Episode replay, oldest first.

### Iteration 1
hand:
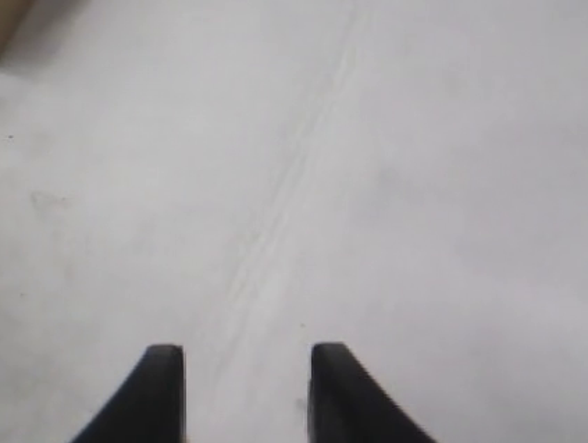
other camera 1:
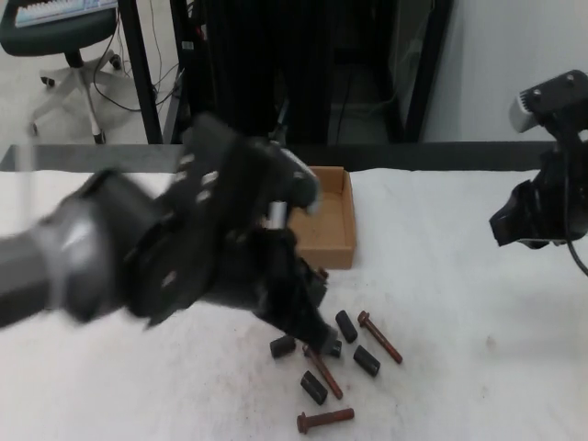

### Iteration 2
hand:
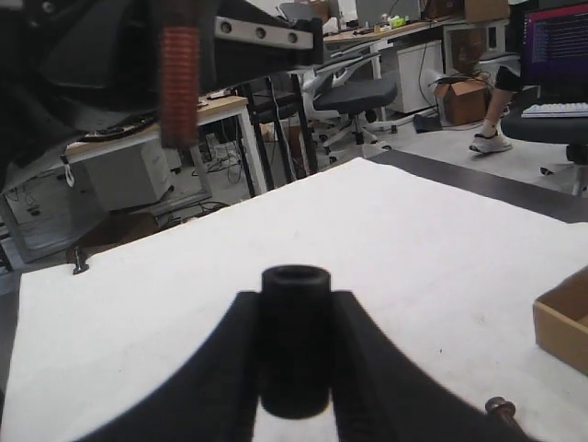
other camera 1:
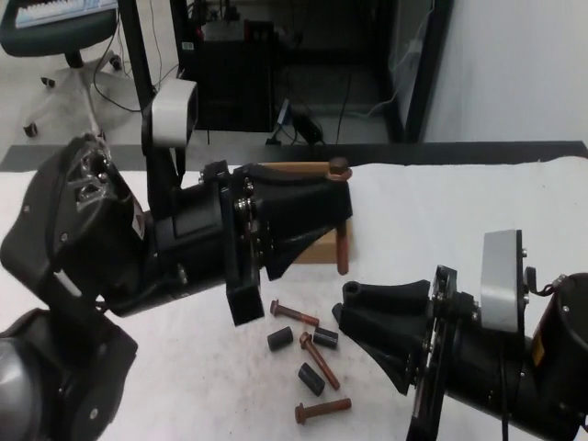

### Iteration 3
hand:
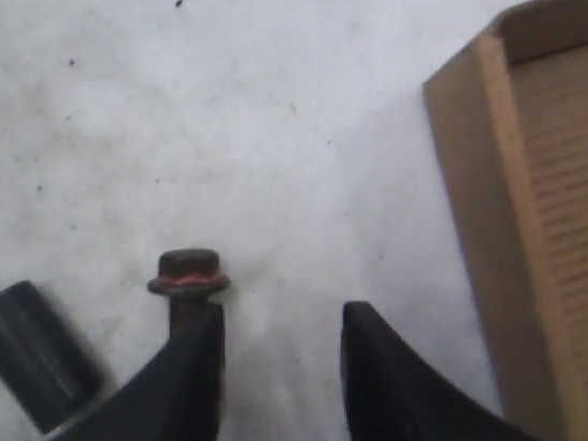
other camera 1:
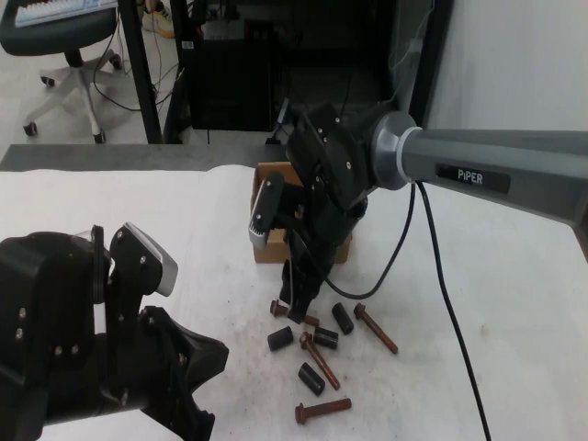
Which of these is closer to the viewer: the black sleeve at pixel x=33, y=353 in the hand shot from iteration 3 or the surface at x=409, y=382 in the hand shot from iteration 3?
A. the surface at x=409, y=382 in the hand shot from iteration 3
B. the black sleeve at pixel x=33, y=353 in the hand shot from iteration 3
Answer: A
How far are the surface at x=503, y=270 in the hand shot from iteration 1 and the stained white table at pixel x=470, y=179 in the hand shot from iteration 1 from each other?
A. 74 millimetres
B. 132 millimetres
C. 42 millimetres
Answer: C
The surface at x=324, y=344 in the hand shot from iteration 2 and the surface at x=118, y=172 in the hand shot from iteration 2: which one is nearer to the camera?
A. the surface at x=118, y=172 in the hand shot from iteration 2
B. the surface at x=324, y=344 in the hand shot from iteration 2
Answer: B
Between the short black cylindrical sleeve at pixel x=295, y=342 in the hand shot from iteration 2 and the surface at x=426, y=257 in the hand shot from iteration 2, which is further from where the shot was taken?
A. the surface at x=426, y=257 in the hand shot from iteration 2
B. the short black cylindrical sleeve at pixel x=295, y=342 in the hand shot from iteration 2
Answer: A
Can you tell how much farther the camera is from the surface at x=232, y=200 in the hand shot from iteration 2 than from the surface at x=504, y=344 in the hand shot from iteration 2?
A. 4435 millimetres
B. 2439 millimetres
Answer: B
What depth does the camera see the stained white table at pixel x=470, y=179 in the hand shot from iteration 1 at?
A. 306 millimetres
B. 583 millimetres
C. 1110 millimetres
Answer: A
